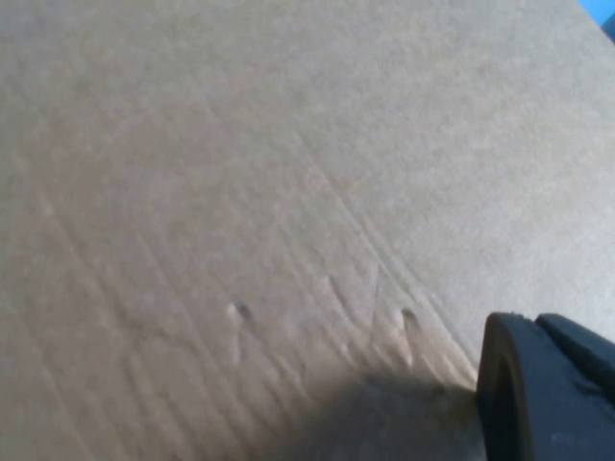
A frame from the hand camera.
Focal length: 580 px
Compute the depth of the spot at 109,313 in camera coordinates. I need it in mm. Digits only.
97
Determine whether the spot at 326,119 is positioned at a distance of less than 100 mm from the camera. Yes or no?
No
How far is the spot at 222,113 from where the picture was taken? I need it in mm. Digits only.
126
Is the spot at 216,428 less than 50 mm from the camera? Yes or no?
No
The spot at 37,230 is how far from the camera? I need it in mm. Digits only.
99
